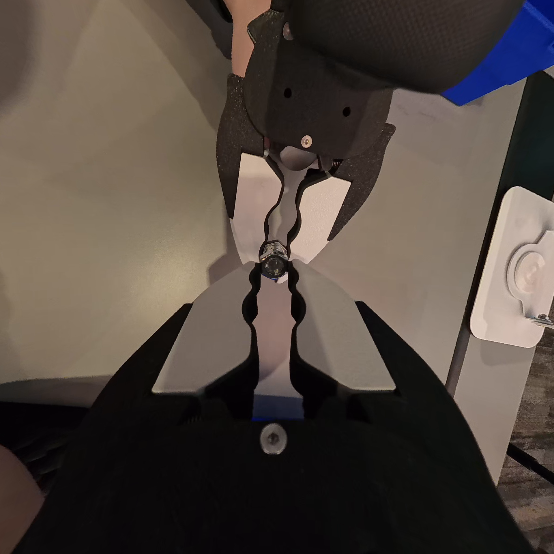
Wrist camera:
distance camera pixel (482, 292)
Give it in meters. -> 0.34 meters
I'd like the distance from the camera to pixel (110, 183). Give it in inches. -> 8 inches
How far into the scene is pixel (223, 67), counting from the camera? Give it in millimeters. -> 220 millimeters
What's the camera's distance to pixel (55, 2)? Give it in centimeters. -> 18 centimeters
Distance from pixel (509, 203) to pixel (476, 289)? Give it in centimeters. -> 13 centimeters
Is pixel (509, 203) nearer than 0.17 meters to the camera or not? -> no
